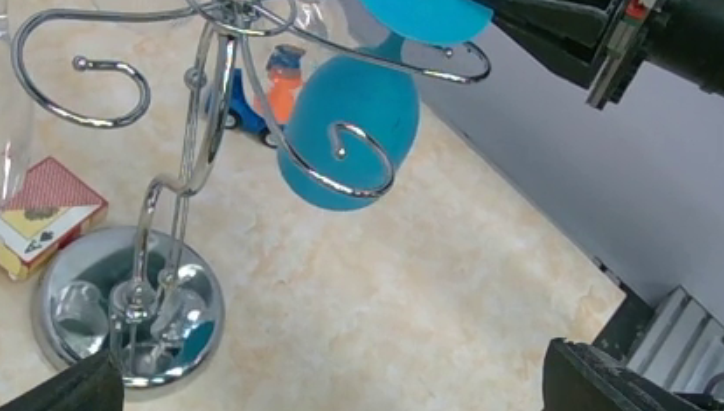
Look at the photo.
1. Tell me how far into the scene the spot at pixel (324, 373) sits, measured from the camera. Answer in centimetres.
About 63.0 cm.
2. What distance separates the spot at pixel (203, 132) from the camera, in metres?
About 0.409 m.
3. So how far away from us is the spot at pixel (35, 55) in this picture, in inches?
About 28.0 in.
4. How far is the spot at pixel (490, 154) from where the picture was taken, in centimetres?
About 94.4 cm.
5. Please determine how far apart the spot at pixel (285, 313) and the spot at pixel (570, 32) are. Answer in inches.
About 14.6 in.
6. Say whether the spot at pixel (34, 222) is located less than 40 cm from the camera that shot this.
No.
